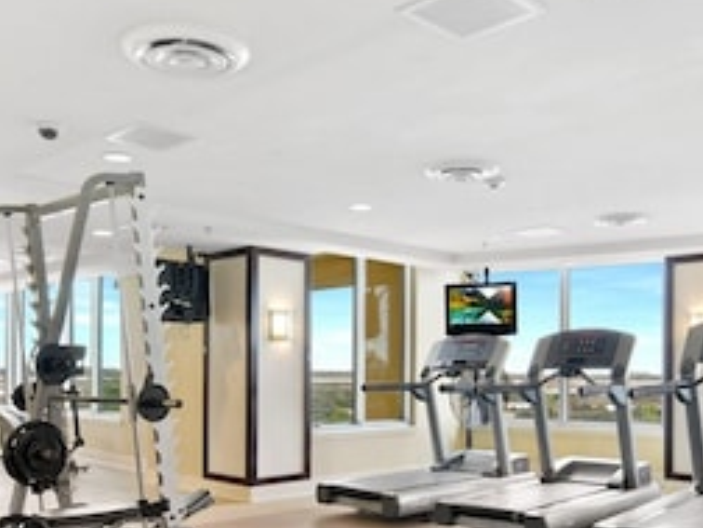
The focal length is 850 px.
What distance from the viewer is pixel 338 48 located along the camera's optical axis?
381 cm

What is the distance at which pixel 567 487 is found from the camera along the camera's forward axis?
752 centimetres

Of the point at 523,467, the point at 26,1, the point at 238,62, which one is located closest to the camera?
the point at 26,1

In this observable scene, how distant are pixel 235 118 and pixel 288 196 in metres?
2.13

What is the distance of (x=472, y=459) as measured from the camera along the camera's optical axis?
8.79m

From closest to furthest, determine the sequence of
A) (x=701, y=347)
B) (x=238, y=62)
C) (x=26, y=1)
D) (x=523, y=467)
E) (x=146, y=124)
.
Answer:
(x=26, y=1), (x=238, y=62), (x=146, y=124), (x=701, y=347), (x=523, y=467)

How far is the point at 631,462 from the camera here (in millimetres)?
7499

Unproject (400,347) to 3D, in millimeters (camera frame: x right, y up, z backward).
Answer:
(620, -1104, -10958)

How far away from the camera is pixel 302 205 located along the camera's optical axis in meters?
7.30

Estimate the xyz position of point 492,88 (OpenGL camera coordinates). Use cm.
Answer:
(68, 84, -434)

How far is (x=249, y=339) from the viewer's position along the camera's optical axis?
28.8ft

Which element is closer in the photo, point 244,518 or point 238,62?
point 238,62

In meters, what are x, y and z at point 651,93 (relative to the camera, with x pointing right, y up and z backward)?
(1.49, 0.82, -4.45)

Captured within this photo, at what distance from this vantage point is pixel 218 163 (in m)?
5.80

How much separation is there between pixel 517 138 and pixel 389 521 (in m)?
3.68

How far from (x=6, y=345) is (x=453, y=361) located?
8331 mm

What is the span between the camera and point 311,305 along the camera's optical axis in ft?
31.0

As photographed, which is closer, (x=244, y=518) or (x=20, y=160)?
(x=20, y=160)

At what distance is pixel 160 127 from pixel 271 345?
4.33 metres

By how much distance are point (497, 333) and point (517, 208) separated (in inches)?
92.0

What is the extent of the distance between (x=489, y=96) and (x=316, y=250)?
15.9 feet

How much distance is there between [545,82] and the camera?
168 inches

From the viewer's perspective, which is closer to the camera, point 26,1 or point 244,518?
point 26,1
